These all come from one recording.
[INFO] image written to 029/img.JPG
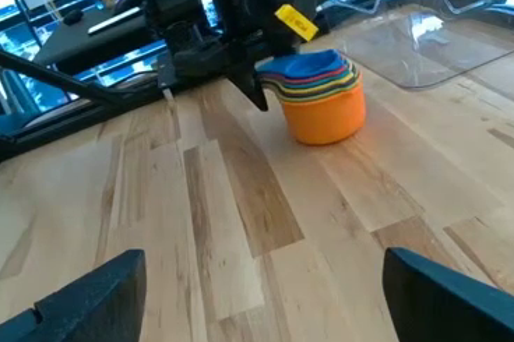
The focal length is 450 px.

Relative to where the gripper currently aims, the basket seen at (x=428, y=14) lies 19 cm to the right and 6 cm up.
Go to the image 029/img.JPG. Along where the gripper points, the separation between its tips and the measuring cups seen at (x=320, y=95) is 33 cm.
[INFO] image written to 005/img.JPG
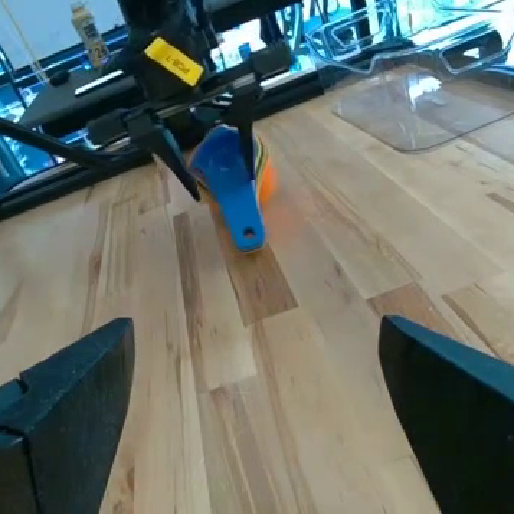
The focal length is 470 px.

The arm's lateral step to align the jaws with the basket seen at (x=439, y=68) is 20 cm to the right.
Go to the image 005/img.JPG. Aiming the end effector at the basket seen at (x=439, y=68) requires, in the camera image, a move up.
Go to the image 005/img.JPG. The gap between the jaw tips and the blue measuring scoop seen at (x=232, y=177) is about 31 cm.
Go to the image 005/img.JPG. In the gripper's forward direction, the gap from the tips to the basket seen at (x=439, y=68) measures 39 cm.
